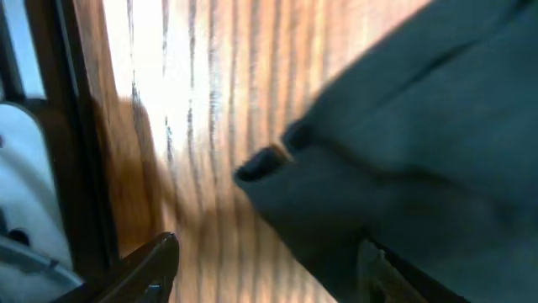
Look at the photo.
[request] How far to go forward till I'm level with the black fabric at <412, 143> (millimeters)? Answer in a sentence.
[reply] Looking down the gripper's axis, the fingertips are behind the black fabric at <412, 143> by 12 millimetres.
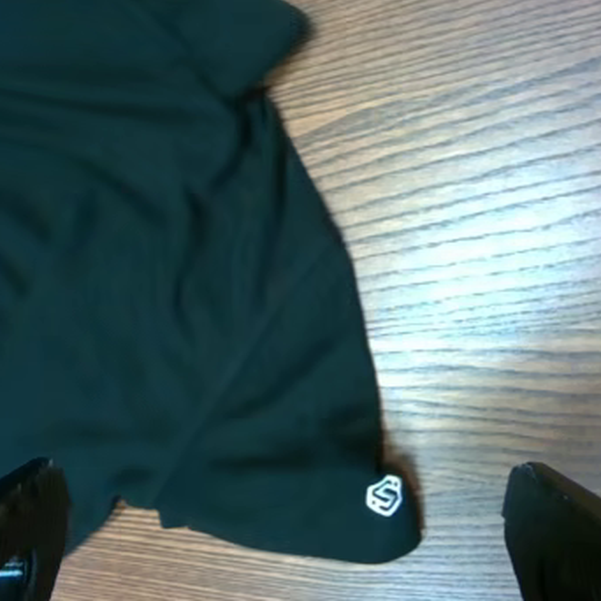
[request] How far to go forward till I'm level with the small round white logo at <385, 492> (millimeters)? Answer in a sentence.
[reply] Looking down the gripper's axis, the fingertips are behind the small round white logo at <385, 492> by 139 millimetres.
